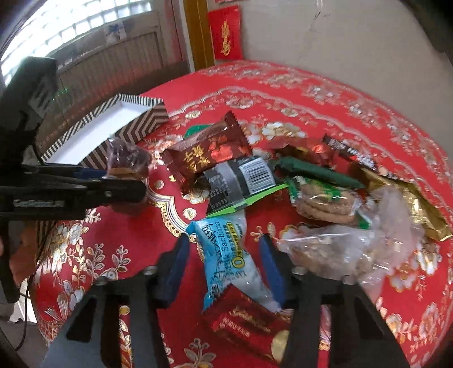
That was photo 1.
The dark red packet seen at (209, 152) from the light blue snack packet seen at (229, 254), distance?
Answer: 89mm.
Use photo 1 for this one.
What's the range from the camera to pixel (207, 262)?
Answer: 111mm.
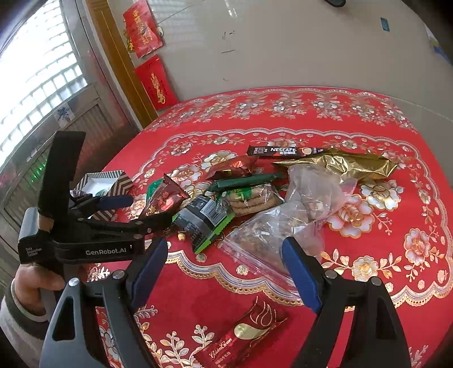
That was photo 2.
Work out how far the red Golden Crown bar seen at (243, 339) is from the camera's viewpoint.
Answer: 100mm.
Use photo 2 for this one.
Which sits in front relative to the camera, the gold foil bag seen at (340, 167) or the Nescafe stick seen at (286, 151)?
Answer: The gold foil bag.
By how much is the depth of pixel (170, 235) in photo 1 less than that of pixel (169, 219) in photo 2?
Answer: 45mm.
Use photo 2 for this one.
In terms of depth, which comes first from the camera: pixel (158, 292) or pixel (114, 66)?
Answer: Pixel (158, 292).
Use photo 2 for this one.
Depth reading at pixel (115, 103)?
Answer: 607mm.
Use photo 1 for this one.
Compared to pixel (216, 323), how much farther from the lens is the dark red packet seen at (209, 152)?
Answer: 74mm.
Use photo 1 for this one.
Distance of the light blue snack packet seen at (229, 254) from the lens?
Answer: 99mm.
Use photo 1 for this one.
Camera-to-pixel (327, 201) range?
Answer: 100mm.
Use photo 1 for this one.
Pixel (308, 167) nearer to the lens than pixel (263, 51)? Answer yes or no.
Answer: Yes.
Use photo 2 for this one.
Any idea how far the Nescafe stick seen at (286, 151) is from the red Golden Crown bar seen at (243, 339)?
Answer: 236mm.
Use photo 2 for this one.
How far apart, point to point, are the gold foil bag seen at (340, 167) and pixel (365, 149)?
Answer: 98mm.
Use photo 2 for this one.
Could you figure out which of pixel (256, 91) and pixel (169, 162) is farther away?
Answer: Pixel (256, 91).
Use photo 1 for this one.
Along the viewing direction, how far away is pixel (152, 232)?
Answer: 141mm.
